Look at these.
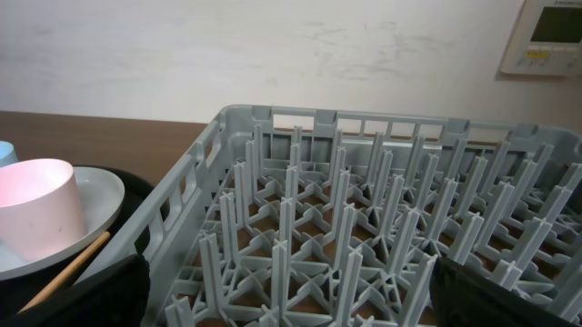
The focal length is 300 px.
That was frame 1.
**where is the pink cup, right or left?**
left

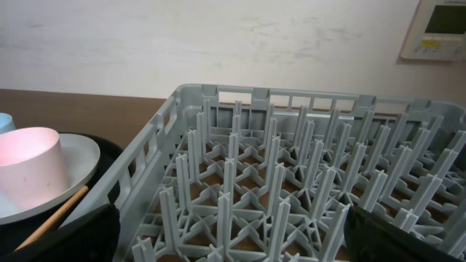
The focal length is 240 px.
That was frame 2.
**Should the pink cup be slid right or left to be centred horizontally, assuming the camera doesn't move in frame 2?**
right

